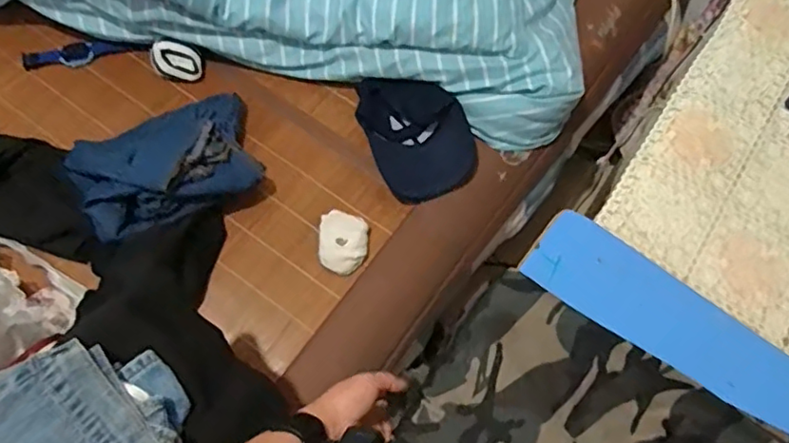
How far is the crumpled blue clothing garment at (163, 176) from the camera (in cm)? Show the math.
Edges: (63, 167), (245, 106)
True size ~ 29.2 cm
Size in the image = sqrt((245 - 63)**2 + (167 - 106)**2) = 192 px
Focal length ~ 610 px
Distance from the camera = focal length * true size / size in the image = 610 * 29.2 / 192 = 92.8 cm
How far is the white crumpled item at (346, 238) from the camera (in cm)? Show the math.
Edges: (342, 211), (342, 275)
True size ~ 9.9 cm
Size in the image = 275 - 211 = 64 px
Distance from the camera = focal length * true size / size in the image = 610 * 9.9 / 64 = 94.4 cm
